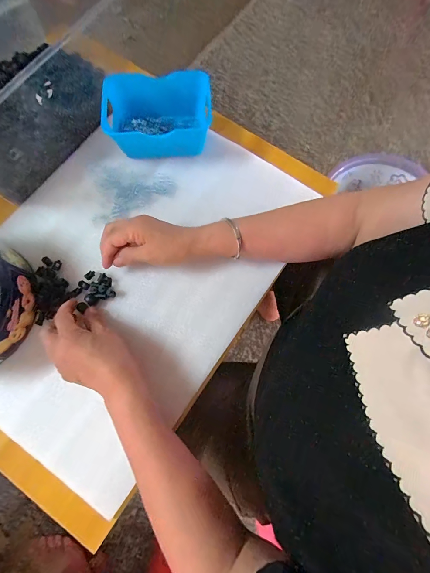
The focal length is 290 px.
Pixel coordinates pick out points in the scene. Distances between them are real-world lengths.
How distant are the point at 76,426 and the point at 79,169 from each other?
37.8 cm

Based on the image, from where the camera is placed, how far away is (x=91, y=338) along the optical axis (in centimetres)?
33.3

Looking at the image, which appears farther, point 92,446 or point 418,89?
point 418,89

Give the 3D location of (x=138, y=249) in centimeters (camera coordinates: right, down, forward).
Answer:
(-9.9, -4.8, 37.6)

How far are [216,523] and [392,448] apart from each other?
211 mm

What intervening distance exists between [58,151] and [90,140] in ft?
0.179

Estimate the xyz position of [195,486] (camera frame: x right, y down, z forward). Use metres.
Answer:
(-0.021, 0.207, 0.302)

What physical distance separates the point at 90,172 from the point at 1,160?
116 mm

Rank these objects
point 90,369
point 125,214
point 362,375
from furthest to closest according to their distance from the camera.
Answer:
point 125,214 → point 90,369 → point 362,375

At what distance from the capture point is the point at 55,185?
454mm

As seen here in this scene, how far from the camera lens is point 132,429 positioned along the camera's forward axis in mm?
320

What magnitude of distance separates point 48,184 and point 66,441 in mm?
373

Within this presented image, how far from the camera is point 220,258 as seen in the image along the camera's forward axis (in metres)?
0.394

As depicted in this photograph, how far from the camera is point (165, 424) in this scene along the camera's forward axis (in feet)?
1.106

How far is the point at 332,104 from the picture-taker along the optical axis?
1053mm

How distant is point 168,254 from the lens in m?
0.380

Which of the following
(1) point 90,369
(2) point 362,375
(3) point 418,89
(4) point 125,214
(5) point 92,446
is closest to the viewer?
(2) point 362,375

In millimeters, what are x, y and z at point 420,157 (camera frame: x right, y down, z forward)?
(784, -492, 1114)

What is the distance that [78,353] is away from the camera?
1.059ft

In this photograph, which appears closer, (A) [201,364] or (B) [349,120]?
(A) [201,364]

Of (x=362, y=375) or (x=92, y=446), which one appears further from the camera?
(x=92, y=446)

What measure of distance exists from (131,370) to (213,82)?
3.831ft

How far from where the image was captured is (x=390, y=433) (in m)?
0.165
